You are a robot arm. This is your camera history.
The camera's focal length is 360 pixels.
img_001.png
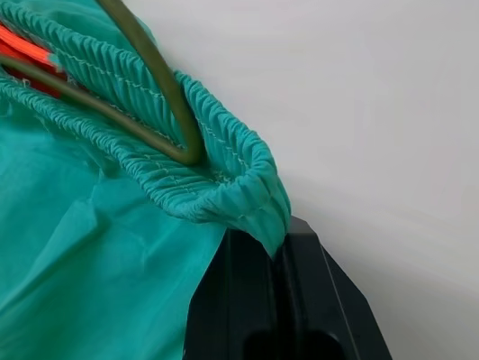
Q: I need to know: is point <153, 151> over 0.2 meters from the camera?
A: No
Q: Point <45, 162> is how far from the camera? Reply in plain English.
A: I'd estimate 0.128 meters.
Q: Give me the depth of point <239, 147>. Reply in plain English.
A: Point <239, 147> sits about 0.072 meters away.
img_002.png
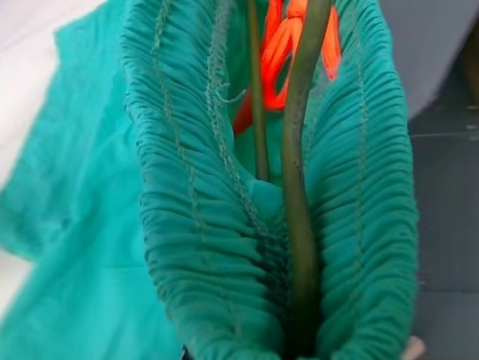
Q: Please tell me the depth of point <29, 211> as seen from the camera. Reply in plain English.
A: I'd say 0.237 meters.
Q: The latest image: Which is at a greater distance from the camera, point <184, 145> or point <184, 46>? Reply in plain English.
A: Point <184, 46> sits farther back.
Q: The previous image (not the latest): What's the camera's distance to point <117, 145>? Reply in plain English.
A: About 0.095 meters.
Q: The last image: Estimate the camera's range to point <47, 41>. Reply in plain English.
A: Its depth is about 0.404 meters.
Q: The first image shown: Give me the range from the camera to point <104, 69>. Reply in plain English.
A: It's roughly 0.095 meters from the lens.
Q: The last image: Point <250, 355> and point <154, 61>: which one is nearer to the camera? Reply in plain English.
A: Point <250, 355> is nearer the lens.
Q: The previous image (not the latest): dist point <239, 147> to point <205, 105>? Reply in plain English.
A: Looks like 0.012 meters.
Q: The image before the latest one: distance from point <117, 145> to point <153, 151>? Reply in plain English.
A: Looks like 0.011 meters.
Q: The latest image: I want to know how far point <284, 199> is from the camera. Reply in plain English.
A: About 0.081 meters from the camera.
